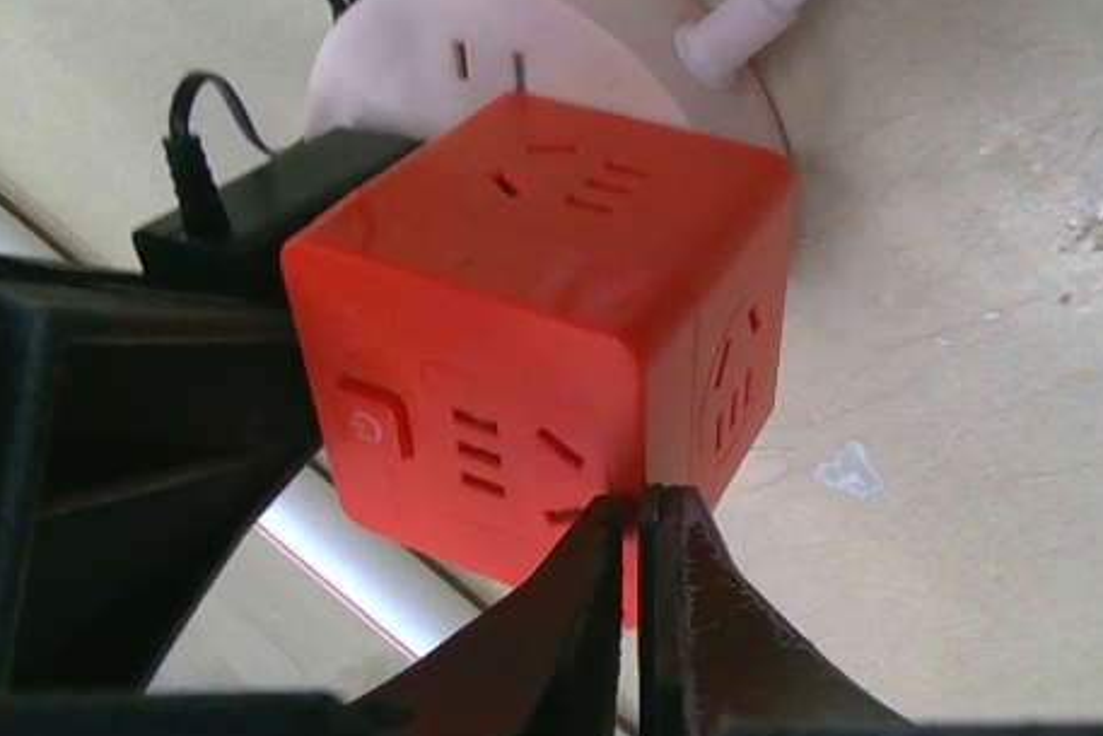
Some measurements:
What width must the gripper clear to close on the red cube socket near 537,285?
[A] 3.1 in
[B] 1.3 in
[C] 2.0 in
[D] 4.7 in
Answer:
A
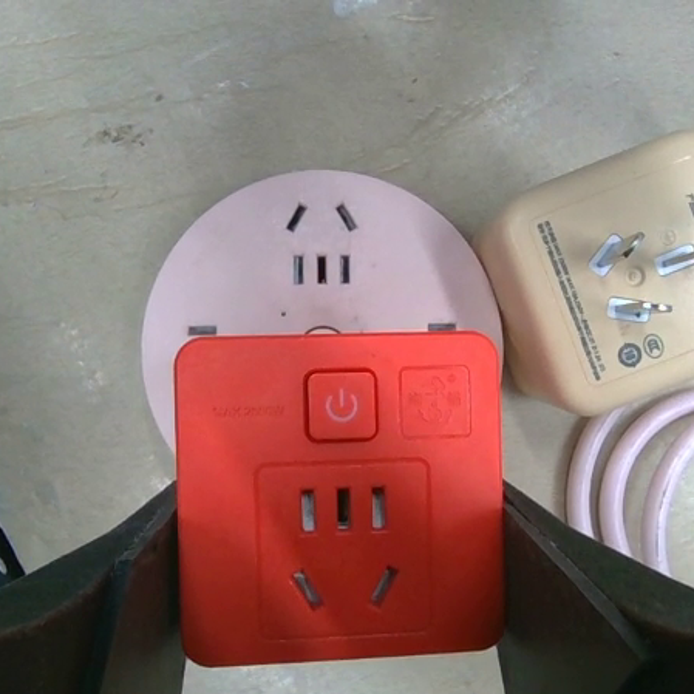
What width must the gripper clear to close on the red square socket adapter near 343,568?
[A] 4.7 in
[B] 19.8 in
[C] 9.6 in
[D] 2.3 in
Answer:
D
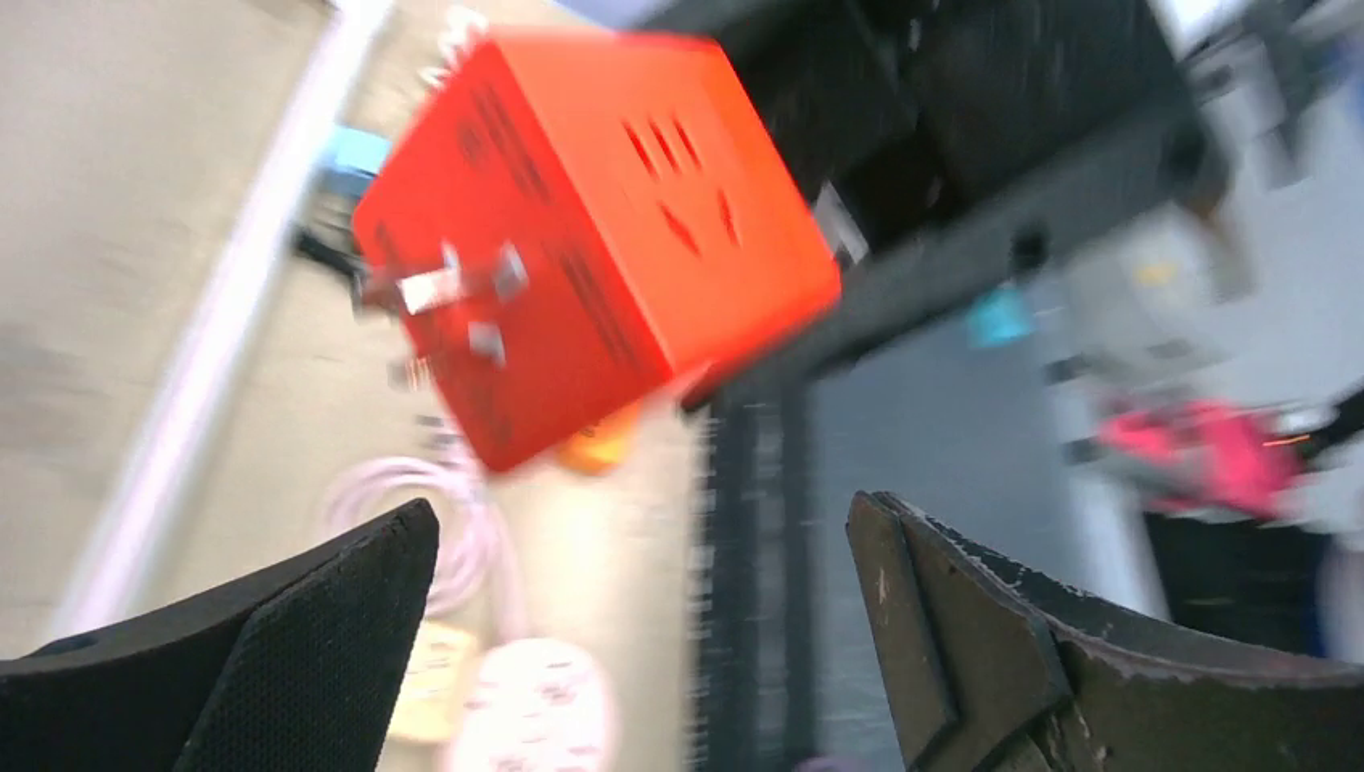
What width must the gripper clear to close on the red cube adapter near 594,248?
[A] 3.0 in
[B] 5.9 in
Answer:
A
